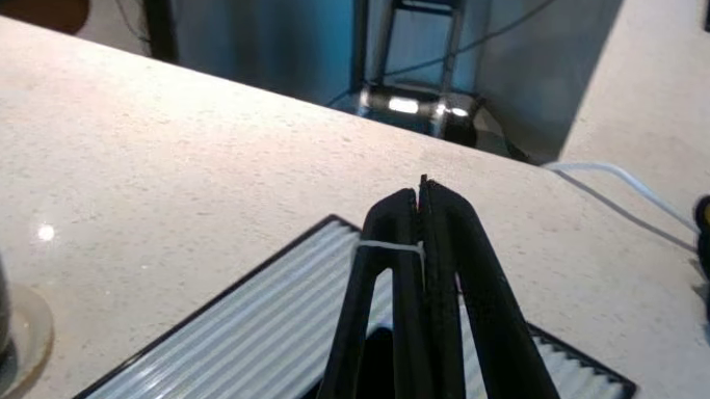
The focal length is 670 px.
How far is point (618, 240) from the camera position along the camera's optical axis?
1.619 feet

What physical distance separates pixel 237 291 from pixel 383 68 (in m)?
1.213

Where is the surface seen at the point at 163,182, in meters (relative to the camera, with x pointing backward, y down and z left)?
(-0.538, -0.014, 0.151)

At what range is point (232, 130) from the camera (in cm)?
60.1

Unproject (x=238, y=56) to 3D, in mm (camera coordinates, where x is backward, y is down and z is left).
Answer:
(-2056, -429, 348)

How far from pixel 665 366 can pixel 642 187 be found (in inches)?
7.39

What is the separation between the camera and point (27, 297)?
436 mm

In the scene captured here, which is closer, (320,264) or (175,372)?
(175,372)

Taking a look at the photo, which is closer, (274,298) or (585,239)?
(274,298)

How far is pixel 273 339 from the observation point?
222mm

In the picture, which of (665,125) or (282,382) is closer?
(282,382)

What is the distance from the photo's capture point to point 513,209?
1.703 ft

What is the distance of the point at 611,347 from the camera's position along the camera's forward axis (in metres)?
0.416

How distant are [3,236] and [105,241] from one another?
0.073 metres

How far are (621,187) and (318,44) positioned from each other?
1.455m

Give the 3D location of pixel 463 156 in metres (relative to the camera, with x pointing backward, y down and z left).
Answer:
(-0.575, -0.037, -0.092)

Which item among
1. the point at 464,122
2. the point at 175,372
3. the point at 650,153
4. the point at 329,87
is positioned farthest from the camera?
the point at 329,87

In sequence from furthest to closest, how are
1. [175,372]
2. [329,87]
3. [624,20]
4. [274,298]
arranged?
[329,87] → [624,20] → [274,298] → [175,372]

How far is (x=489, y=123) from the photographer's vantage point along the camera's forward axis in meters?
1.751

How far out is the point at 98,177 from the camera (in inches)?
21.28

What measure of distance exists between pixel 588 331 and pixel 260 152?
0.301m

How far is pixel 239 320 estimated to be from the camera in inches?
8.90

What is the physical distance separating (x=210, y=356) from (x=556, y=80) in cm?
158.9
